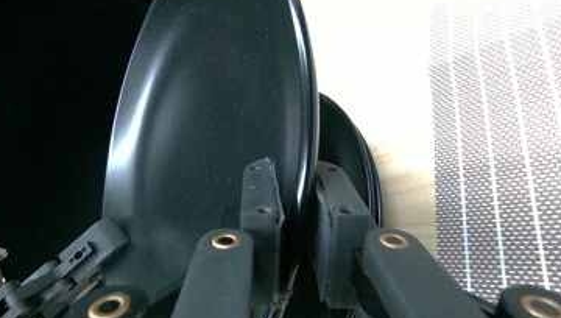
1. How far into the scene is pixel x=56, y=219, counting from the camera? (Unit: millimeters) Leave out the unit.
1199
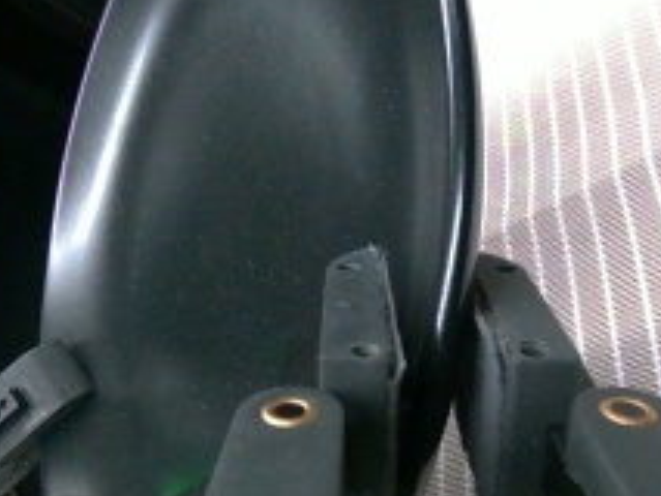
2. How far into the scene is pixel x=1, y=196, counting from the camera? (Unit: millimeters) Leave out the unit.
1596
